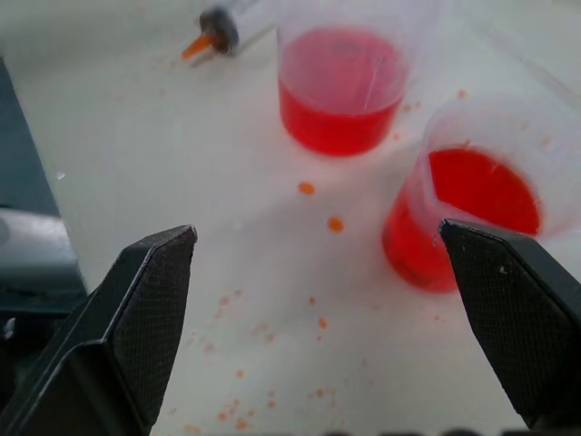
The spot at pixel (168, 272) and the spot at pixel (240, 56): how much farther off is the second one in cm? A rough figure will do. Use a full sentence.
The depth of the spot at pixel (240, 56) exceeds that of the spot at pixel (168, 272) by 21 centimeters.
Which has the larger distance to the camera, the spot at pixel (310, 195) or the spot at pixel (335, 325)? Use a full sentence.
Between the spot at pixel (310, 195) and the spot at pixel (335, 325), the object deeper in the scene is the spot at pixel (310, 195).
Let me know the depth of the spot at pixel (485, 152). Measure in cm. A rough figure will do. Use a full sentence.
Looking through the camera, the spot at pixel (485, 152) is about 20 centimeters away.
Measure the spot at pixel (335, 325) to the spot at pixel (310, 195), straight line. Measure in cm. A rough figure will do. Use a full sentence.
The Euclidean distance from the spot at pixel (335, 325) to the spot at pixel (310, 195) measures 9 centimeters.
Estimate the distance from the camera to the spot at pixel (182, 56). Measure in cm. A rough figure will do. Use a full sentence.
The camera sees the spot at pixel (182, 56) at a depth of 30 centimeters.
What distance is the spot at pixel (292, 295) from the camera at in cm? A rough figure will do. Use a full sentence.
The depth of the spot at pixel (292, 295) is 21 centimeters.
